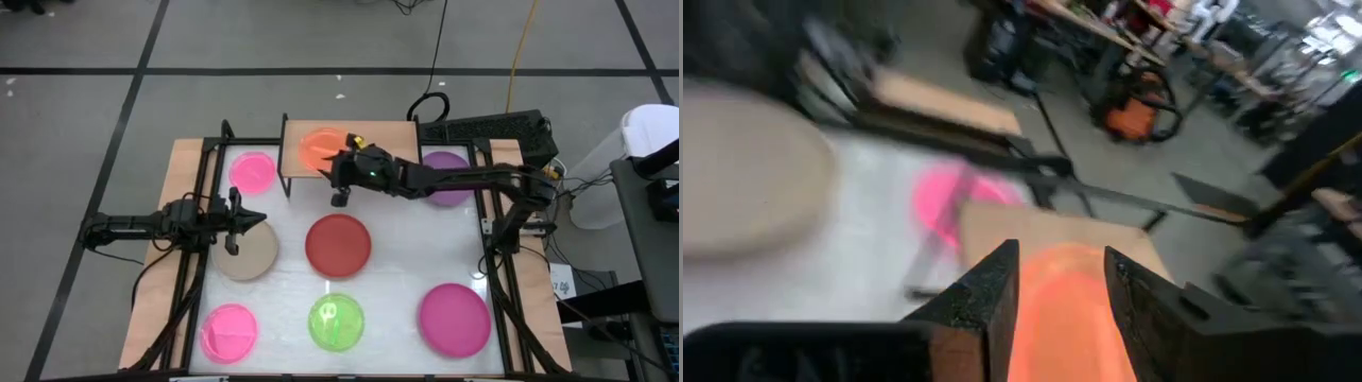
What direction, left or right, puts the gripper in line with the orange plate located at [1060, 308]?

right

In the gripper's own frame, what's the up/down move from the current aim to the orange plate located at [1060, 308]?

down: 9.2 centimetres

If the end effector travels 4 centimetres straight along where it's pointed, does it stop short of the orange plate located at [1060, 308]? True or false?

true

